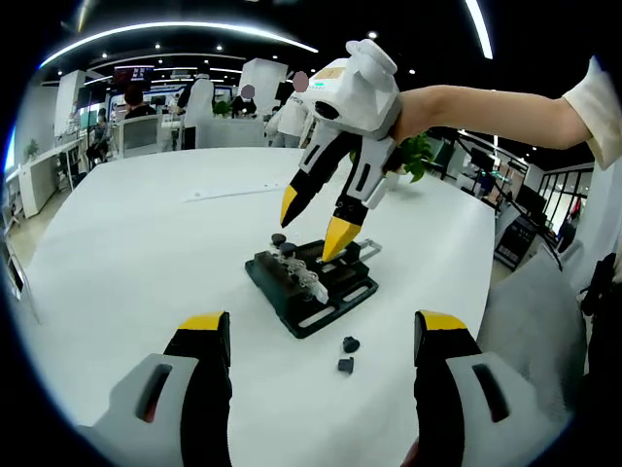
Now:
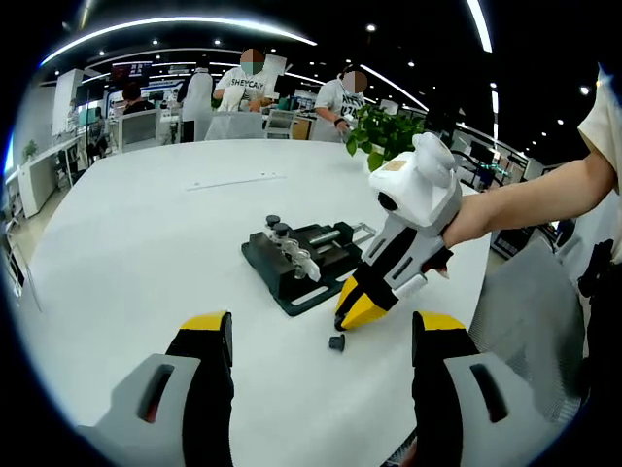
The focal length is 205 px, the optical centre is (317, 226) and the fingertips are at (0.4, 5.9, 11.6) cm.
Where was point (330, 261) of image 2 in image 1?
[338, 280]
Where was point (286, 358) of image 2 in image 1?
[293, 381]
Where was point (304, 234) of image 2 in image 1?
[310, 253]
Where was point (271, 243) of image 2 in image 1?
[277, 264]
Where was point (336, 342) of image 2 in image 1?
[345, 365]
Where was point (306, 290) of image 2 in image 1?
[313, 311]
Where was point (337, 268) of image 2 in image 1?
[344, 287]
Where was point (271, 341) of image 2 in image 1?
[278, 362]
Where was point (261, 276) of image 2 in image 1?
[267, 297]
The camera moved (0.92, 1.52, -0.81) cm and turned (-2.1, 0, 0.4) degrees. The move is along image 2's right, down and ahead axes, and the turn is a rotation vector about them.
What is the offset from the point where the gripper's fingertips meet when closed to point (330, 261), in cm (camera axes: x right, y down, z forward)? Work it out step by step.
Same point in image 1: (338, 280)
Lens distortion: too large to triangulate
Depth by eye ~ 27.0 cm
Right of the camera = (x - centre x) * depth / focal length = (330 - 317) * 27.0 / 205 = 1.7 cm
Down from the camera = (y - centre y) * depth / focal length = (261 - 226) * 27.0 / 205 = 4.6 cm
From the fingertips = (right, down, depth) - fingertips = (1.7, 4.6, 27.0) - (0.4, 5.9, 11.6) = (1.3, -1.3, 15.4) cm
Between the fingers? no
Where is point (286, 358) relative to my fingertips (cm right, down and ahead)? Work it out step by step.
Same point in image 1: (293, 381)
Lens distortion: too large to triangulate
Depth by eye ~ 16.8 cm
Right of the camera ~ -3.1 cm
Down from the camera ~ 12.9 cm
From the fingertips = (right, down, depth) - fingertips = (-3.1, 12.9, 16.8) - (0.4, 5.9, 11.6) = (-3.5, 7.0, 5.2) cm
Between the fingers? no
